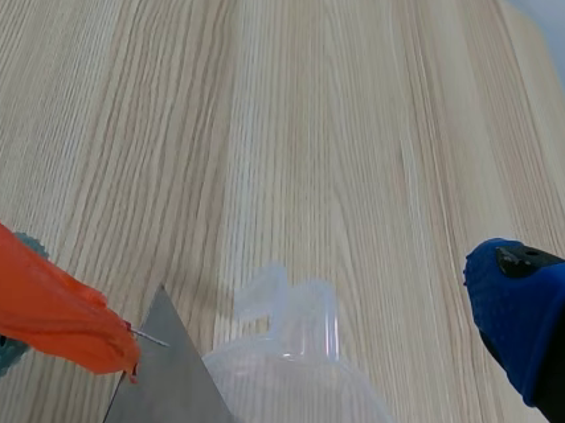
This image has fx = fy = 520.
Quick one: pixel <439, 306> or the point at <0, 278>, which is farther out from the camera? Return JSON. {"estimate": "pixel <439, 306>"}
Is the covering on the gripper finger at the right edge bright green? No, the covering on the right finger is blue.
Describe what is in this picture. A gripper with one orange-covered finger and one blue-covered finger is over a light wood-grain surface, with a clear plastic item and a pointed grey piece near the bottom.
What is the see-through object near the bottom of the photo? It is a clear plastic piece with a rounded edge and a raised tab, possibly a container or lid.
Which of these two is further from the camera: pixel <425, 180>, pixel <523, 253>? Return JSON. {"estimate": "pixel <425, 180>"}
